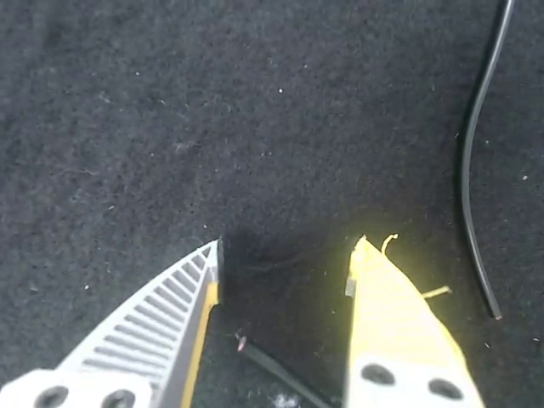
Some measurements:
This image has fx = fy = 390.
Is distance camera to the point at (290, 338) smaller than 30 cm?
yep
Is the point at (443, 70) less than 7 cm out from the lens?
nope
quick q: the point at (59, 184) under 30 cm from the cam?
yep
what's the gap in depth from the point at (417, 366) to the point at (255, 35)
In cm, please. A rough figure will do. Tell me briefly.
by 5 cm
